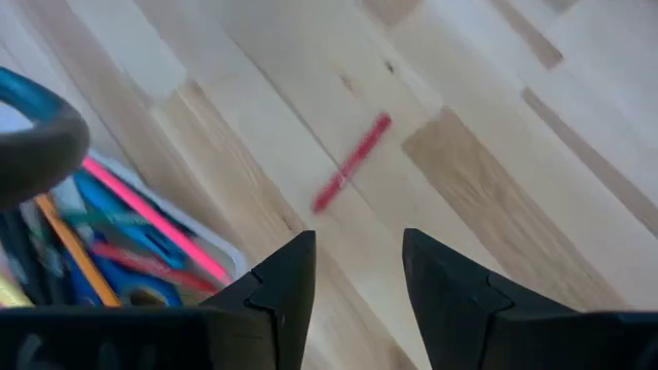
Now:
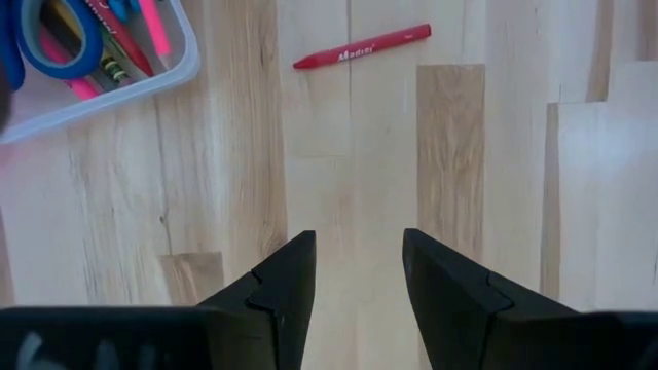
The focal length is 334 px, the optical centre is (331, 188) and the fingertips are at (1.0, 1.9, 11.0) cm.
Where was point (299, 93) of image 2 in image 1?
[331, 228]
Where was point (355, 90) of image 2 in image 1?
[368, 196]
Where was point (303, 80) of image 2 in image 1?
[327, 217]
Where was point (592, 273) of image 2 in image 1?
out of view
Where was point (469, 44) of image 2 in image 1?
[425, 103]
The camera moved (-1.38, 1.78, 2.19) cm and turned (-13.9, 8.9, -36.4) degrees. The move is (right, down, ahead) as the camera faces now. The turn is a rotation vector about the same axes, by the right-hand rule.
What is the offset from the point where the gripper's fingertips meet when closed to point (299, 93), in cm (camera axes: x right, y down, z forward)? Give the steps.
Same point in image 1: (331, 228)
Lens distortion: small
Corrected for the turn = (331, 228) rotated by (13.9, -8.9, 36.4) degrees = (283, 128)
Parallax in y = 128 - 93 = 35 px
Pixels from centre = 128 - 188 = -60 px
Depth = (focal length * move down - pixels from centre * move ahead) / parallax = (334 * 1.78 - (-60) * 2.19) / 35 = (594.52 - (-131.4)) / 35 = 725.92 / 35 = 20.7 cm
Right of the camera = (x - centre x) * depth / focal length = (299 - 331) * 20.7 / 334 = -2.0 cm
Down from the camera = (y - centre y) * depth / focal length = (93 - 188) * 20.7 / 334 = -5.9 cm
Offset = (right, down, depth) - fingertips = (-2.0, -5.9, 20.7) - (1.0, 1.9, 11.0) = (-3.0, -7.8, 9.7) cm
If I closed now, would that point be between the fingertips? no
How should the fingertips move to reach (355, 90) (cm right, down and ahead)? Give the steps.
Same point in image 1: (368, 196)
Lens distortion: small
Corrected for the turn = (368, 196) rotated by (13.9, -8.9, 36.4) degrees = (333, 124)
Parallax in y = 124 - 90 = 34 px
Pixels from centre = 124 - 188 = -64 px
Depth = (focal length * move down - pixels from centre * move ahead) / parallax = (334 * 1.78 - (-64) * 2.19) / 34 = (594.52 - (-140.16)) / 34 = 734.68 / 34 = 21.6 cm
Right of the camera = (x - centre x) * depth / focal length = (355 - 331) * 21.6 / 334 = 1.6 cm
Down from the camera = (y - centre y) * depth / focal length = (90 - 188) * 21.6 / 334 = -6.3 cm
Offset = (right, down, depth) - fingertips = (1.6, -6.3, 21.6) - (1.0, 1.9, 11.0) = (0.6, -8.2, 10.6) cm
If I closed now, would that point be between the fingertips? no
